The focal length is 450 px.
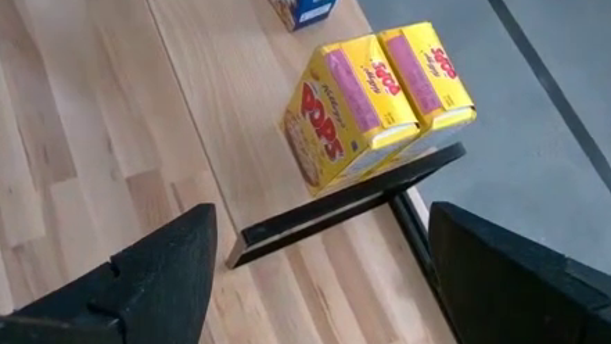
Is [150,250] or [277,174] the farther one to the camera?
[277,174]

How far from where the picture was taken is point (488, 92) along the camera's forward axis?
1.743 meters

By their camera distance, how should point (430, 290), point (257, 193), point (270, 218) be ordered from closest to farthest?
point (270, 218)
point (257, 193)
point (430, 290)

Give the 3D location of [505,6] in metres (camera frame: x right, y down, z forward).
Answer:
(0.852, -0.710, 1.911)

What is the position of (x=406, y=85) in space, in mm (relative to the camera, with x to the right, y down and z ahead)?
(64, -55, 284)

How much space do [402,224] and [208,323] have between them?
0.811ft

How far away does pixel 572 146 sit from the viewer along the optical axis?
175.5 cm

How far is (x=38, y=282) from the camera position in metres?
0.437

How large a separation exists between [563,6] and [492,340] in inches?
92.33

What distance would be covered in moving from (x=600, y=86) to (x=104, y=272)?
7.368ft

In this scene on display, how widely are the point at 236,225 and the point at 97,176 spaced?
0.216 m

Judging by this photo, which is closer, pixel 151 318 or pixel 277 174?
pixel 151 318

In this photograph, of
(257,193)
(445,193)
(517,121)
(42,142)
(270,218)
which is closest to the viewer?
(270,218)

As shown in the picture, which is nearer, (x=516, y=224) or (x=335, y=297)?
(x=335, y=297)

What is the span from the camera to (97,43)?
0.525 meters

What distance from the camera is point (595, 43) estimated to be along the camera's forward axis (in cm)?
196.6

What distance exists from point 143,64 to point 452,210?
508mm

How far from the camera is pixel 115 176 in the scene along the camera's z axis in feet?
1.589

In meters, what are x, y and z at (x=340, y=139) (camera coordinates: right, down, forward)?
(0.022, -0.022, 0.294)

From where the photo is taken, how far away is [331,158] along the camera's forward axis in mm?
315

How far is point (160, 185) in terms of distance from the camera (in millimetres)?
493

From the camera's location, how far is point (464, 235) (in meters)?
0.090

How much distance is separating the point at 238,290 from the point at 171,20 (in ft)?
0.922
